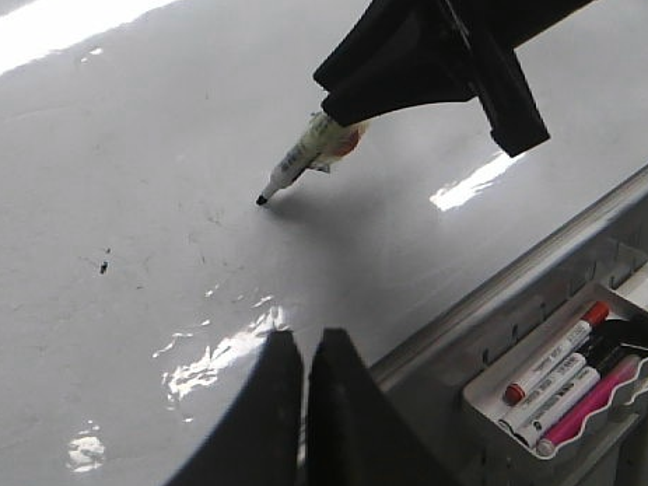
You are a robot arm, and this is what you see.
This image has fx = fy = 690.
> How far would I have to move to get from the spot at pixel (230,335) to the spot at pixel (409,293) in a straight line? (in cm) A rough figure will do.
It comes to 12 cm.
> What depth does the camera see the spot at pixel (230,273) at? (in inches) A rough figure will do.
16 in from the camera.
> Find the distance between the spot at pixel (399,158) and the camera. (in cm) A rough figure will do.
Close to 47 cm.
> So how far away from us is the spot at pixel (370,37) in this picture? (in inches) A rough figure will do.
Around 13 in.
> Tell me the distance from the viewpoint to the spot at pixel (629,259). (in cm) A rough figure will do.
I'd say 71 cm.
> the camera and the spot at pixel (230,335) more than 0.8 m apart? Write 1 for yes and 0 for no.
0
